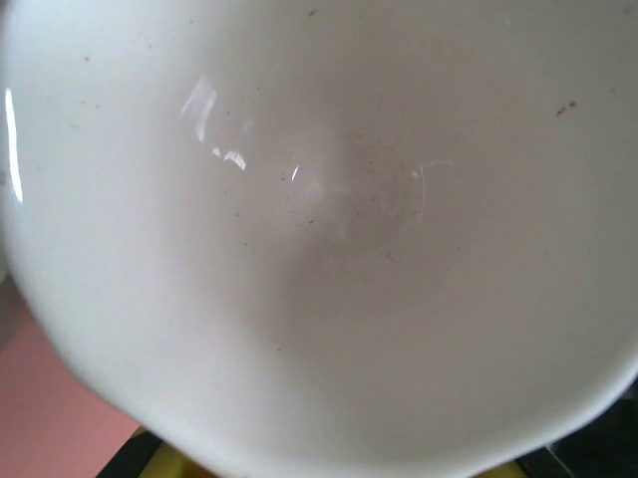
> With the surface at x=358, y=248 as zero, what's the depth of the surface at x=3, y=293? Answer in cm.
21.5 cm
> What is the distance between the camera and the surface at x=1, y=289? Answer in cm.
31.7 cm
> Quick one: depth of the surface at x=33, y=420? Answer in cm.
27.8 cm
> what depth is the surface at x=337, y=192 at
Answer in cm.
10.9 cm
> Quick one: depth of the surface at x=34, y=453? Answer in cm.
26.8 cm
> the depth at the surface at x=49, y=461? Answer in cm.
26.8 cm
